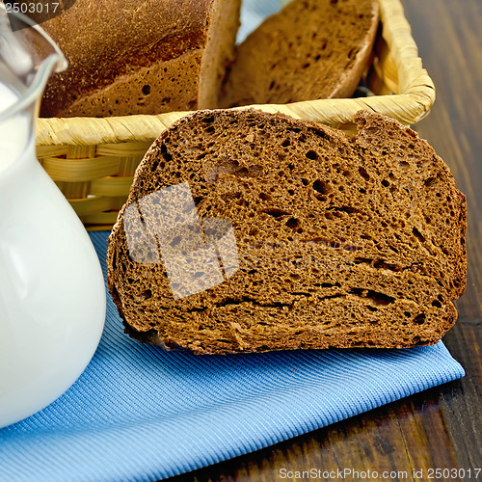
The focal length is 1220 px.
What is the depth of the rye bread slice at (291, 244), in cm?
45.1
